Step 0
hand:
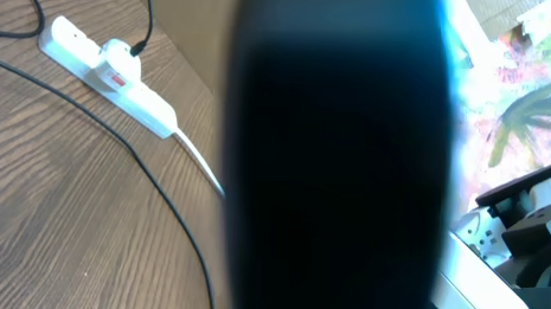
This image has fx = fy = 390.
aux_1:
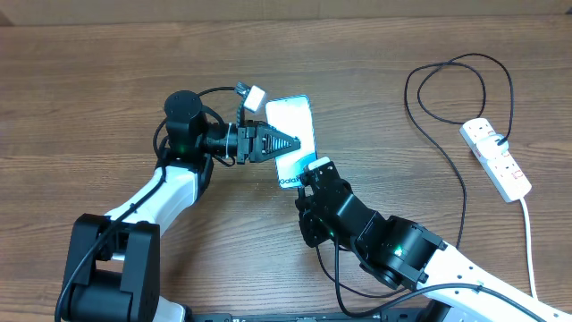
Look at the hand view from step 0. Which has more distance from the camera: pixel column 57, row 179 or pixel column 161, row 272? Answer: The more distant is pixel column 161, row 272.
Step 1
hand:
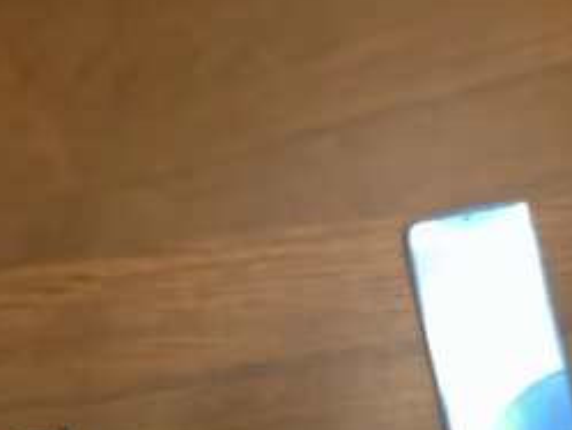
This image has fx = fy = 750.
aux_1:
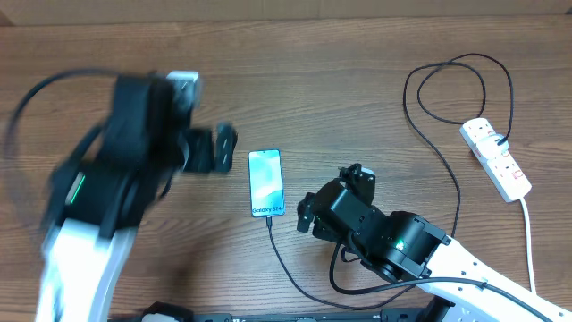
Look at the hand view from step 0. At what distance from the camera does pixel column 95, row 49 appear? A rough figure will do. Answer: Roughly 0.50 metres.
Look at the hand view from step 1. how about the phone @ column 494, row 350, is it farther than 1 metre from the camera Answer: no
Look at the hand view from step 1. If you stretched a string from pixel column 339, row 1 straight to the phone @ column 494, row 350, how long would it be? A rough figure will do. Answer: Approximately 0.24 metres.
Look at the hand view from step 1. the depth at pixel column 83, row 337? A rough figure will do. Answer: Depth: 0.43 metres.
